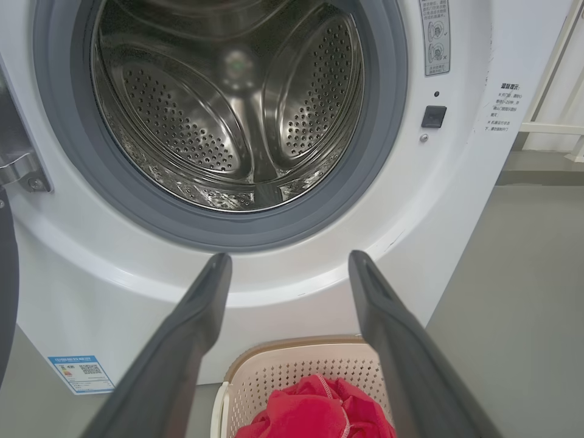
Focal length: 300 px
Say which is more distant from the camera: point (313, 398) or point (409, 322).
point (313, 398)
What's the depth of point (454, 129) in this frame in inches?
11.8
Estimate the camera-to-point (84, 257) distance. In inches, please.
12.6
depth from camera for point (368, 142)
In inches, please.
12.0
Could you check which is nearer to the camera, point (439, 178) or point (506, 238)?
point (439, 178)
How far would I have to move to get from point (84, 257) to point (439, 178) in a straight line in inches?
15.5
